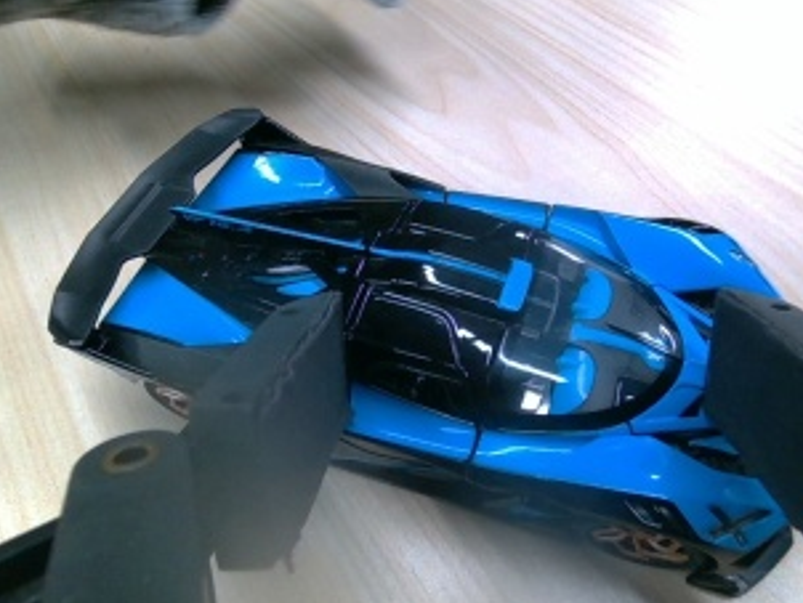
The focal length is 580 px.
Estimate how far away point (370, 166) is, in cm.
13.4
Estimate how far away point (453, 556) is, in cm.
11.0
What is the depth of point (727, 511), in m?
0.090
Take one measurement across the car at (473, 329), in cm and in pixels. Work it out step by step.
Actual size ≈ 12.6 cm
Endpoints: (112, 208), (700, 405)
Apparent size = √((700 - 112)² + (405 - 208)²) = 620 px
